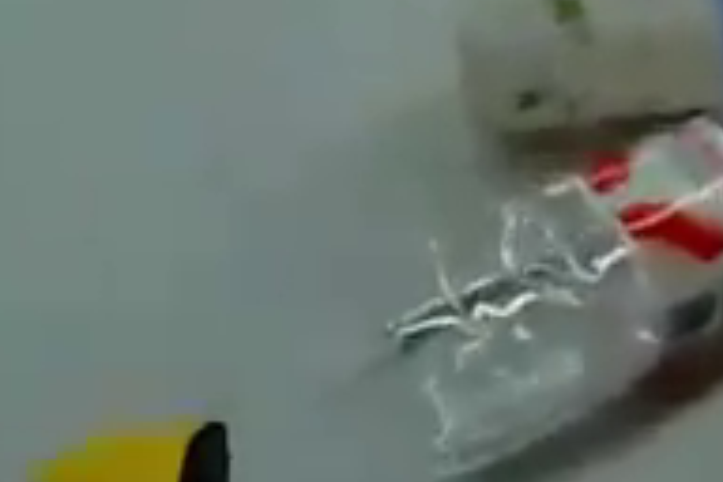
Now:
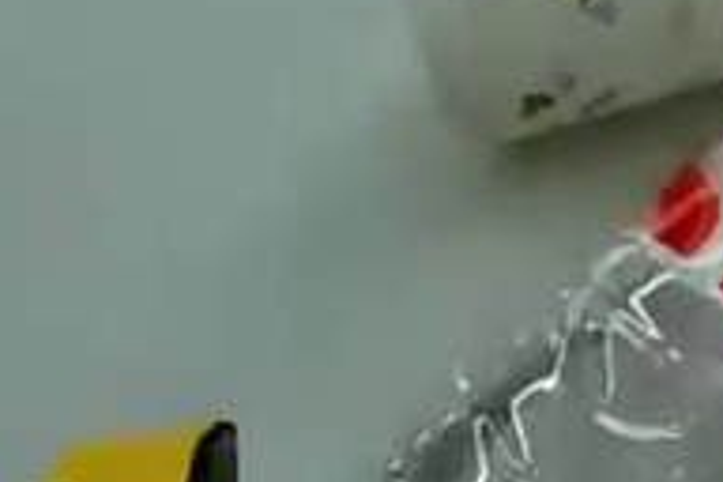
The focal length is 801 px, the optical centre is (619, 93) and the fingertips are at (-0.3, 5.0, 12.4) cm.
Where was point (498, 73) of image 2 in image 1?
[501, 74]
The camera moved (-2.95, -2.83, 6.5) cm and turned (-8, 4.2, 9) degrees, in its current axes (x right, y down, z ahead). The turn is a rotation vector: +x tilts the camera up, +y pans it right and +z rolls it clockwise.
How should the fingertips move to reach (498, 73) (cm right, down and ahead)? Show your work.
Match in image 1: (501, 74)
Lens distortion: small
With the camera's turn undone = (501, 74) rotated by (8, -4.2, -9) degrees = (428, -16)
Disparity in y = -16 - 73 = -89 px
Pixels from centre = -16 - 93 = -109 px
Depth = (focal length * move down - pixels from centre * move ahead) / disparity = (801 * (-2.83) - (-109) * 6.5) / (-89) = (-2266.83 - (-708.5)) / (-89) = -1558.33 / (-89) = 17.5 cm
Right of the camera = (x - centre x) * depth / focal length = (498 - 619) * 17.5 / 801 = -2.6 cm
Down from the camera = (y - centre y) * depth / focal length = (73 - 93) * 17.5 / 801 = -0.4 cm
Offset = (right, down, depth) - fingertips = (-2.6, -0.4, 17.5) - (-0.3, 5.0, 12.4) = (-2.3, -5.4, 5.1) cm
Between the fingers? no
